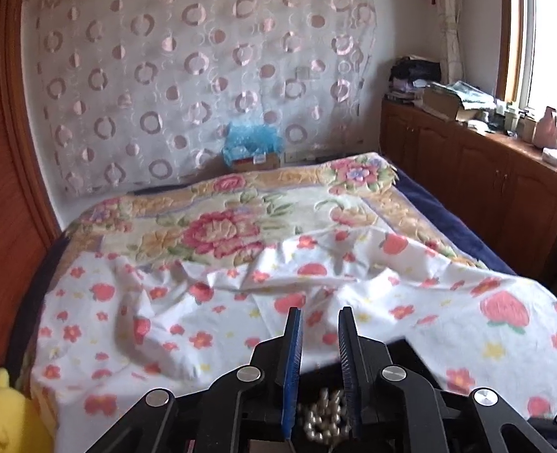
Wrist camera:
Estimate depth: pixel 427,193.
1.13 m
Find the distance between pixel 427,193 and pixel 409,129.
0.85 m
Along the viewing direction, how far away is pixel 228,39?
1.55 m
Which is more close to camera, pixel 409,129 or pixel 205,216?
pixel 205,216
